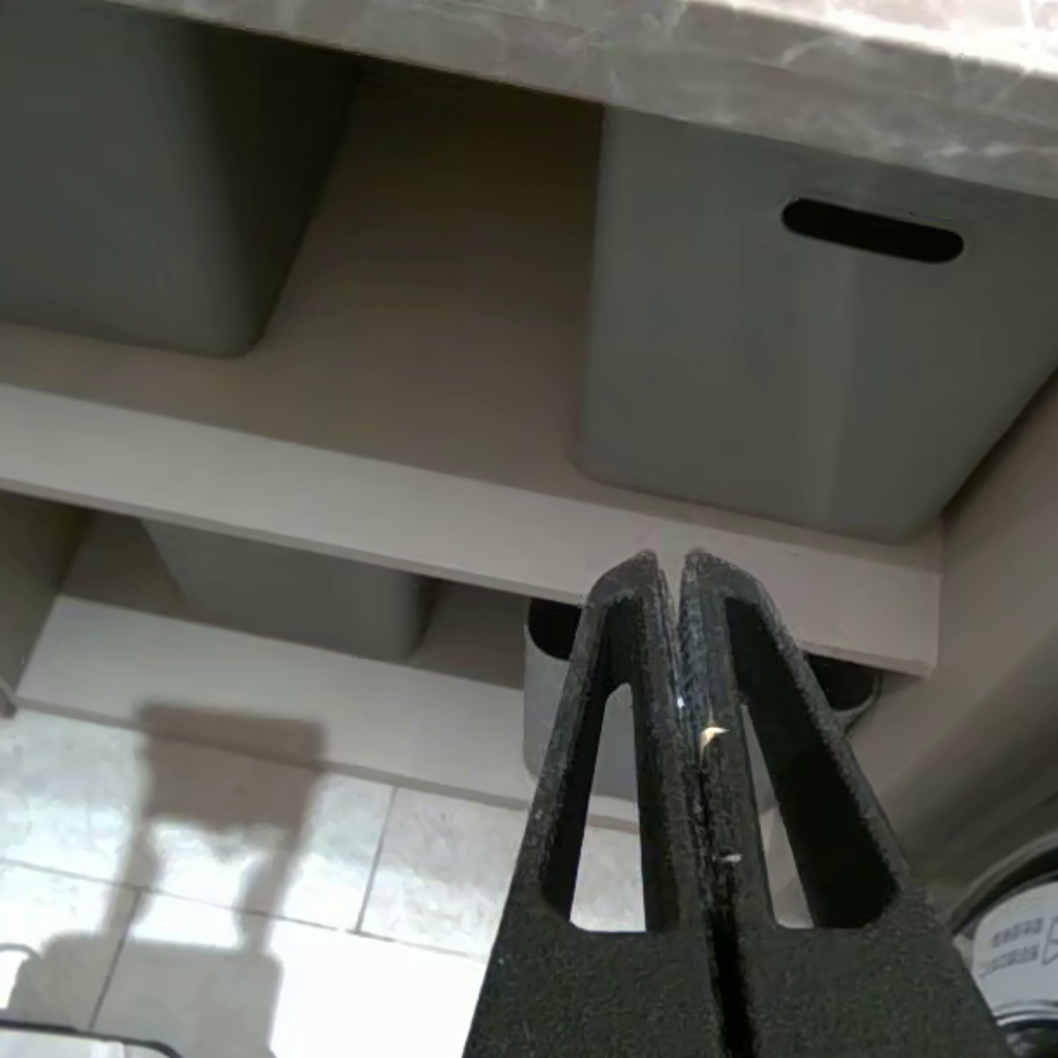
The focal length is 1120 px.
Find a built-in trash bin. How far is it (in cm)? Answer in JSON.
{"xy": [842, 299], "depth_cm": 52.1}
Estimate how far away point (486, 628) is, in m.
1.110
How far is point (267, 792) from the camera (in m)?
1.062
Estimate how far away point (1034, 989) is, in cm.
46.4
